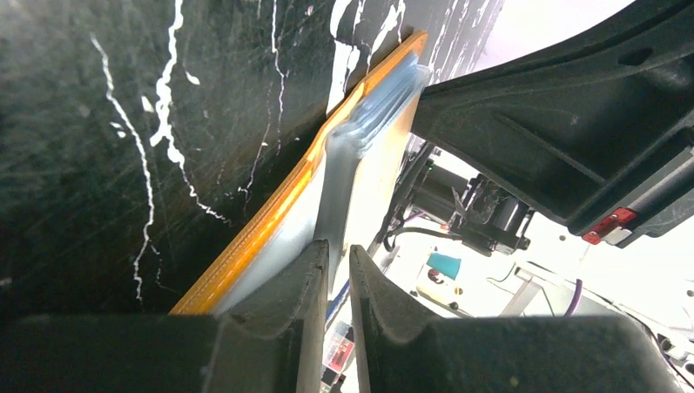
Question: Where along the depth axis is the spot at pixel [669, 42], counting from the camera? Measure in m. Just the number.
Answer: 0.118

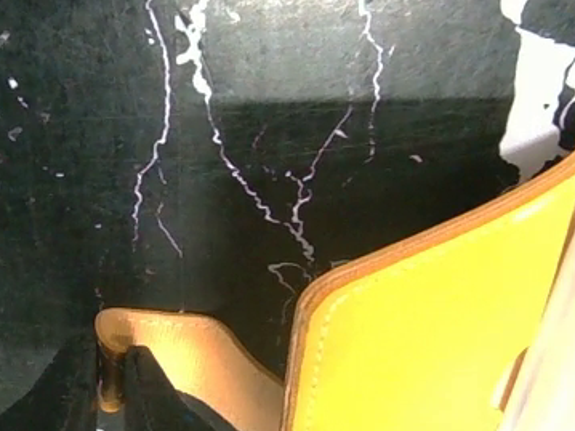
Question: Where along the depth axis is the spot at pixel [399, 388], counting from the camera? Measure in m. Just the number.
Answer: 0.127

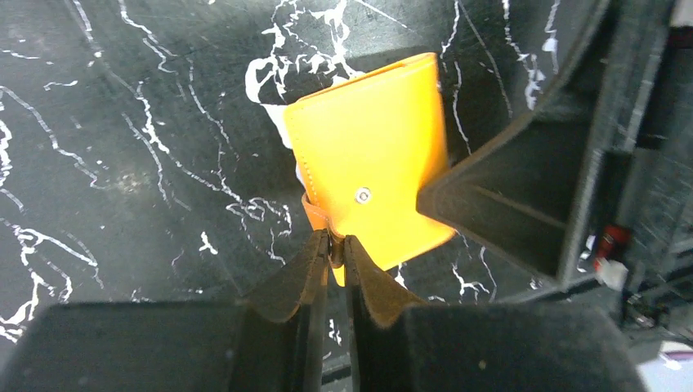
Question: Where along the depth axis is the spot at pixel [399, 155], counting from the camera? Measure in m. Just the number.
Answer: 0.170

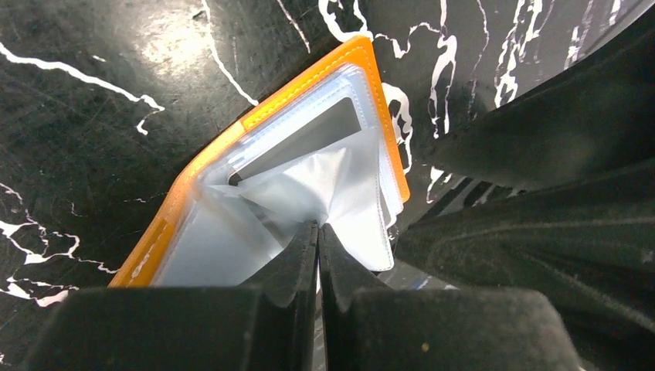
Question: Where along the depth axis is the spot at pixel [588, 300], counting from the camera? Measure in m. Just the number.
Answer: 0.084

